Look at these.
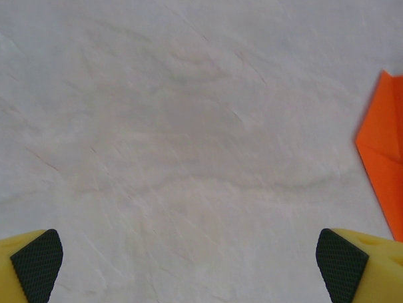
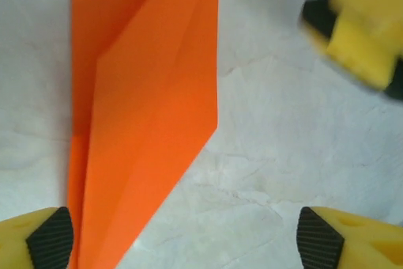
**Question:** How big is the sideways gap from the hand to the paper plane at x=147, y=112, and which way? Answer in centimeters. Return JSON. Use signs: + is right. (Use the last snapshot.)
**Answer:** {"right_cm": -2.0}

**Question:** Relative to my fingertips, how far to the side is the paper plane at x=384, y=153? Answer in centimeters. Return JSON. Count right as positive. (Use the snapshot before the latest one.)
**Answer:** {"right_cm": 21.2}

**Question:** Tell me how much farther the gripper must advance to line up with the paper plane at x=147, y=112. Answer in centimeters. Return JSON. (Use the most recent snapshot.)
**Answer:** {"value_cm": 9.2}

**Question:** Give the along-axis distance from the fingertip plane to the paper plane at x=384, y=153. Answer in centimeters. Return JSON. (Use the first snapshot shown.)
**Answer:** {"value_cm": 17.6}

